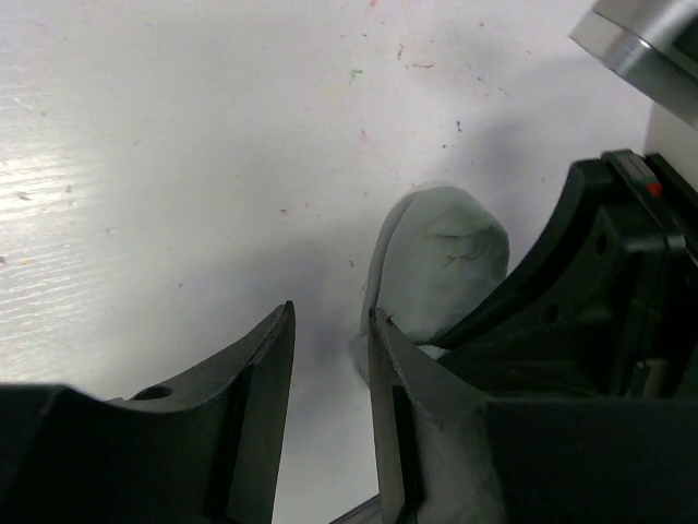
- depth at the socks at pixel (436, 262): 23 centimeters
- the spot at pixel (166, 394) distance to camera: 7 centimeters
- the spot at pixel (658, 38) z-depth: 11 centimeters
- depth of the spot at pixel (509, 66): 26 centimeters
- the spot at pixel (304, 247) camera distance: 21 centimeters
